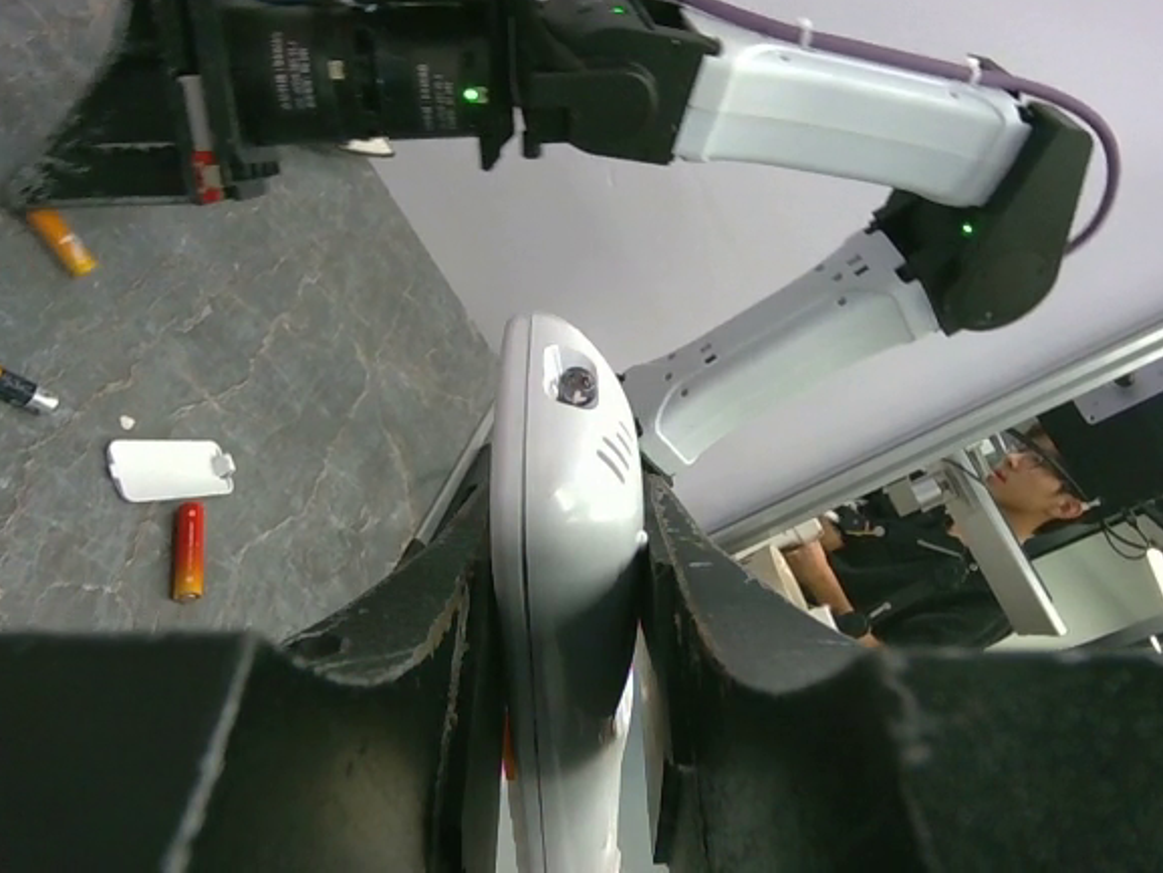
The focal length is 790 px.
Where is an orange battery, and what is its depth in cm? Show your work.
Pixel: (186, 555)
Edges: (187, 602), (189, 503)
Span in the image = √((189 − 187)² + (602 − 503)²) = 99 px
True span ≈ 4.2 cm
Depth = focal length × true span ÷ span in the image = 790 × 4.2 ÷ 99 = 33.5 cm
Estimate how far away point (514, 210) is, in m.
0.792
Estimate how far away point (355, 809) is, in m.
0.051
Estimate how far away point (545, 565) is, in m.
0.090
